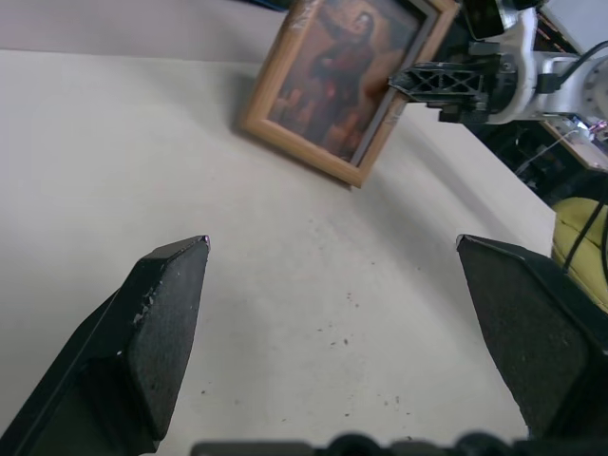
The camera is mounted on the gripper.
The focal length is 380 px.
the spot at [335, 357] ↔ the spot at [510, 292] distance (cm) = 14.5
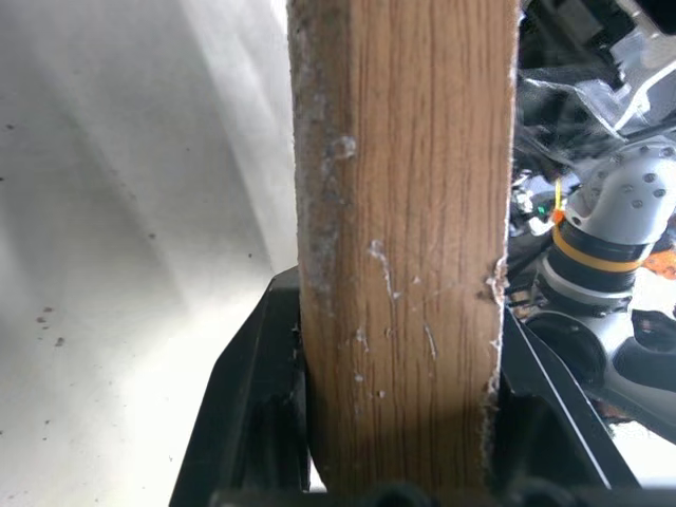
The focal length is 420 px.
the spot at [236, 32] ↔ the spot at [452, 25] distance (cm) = 22.6
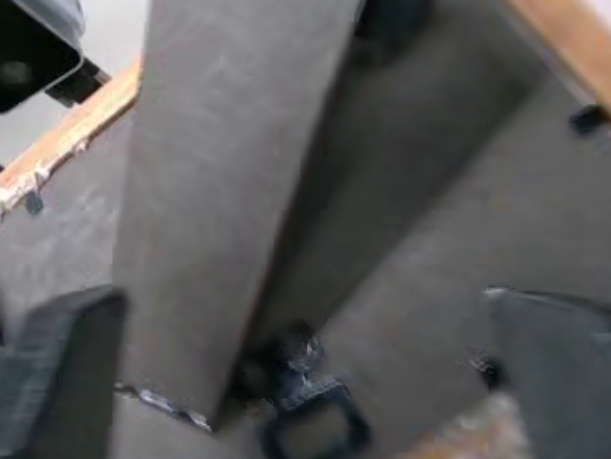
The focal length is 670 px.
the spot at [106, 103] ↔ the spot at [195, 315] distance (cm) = 5.3
